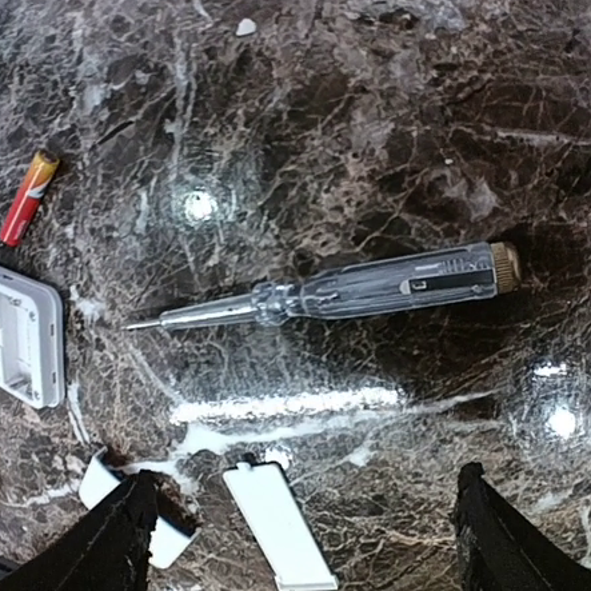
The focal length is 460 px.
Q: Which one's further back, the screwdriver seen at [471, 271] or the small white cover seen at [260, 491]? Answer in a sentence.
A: Of the screwdriver seen at [471, 271] and the small white cover seen at [260, 491], the camera is farther from the small white cover.
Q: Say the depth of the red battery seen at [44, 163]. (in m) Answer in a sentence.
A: The z-distance from the camera to the red battery seen at [44, 163] is 0.149 metres.
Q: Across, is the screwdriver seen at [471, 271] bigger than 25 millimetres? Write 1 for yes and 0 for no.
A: 0
